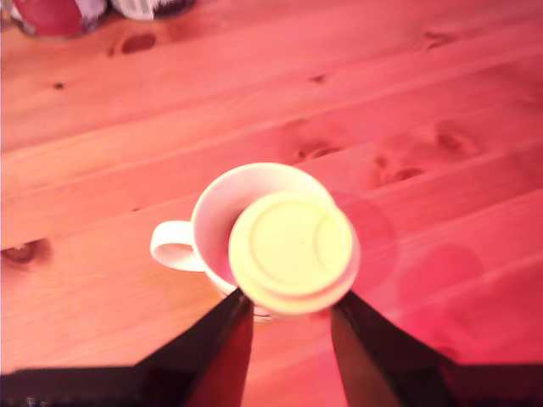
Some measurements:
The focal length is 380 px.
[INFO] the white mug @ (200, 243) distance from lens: 214 millimeters.
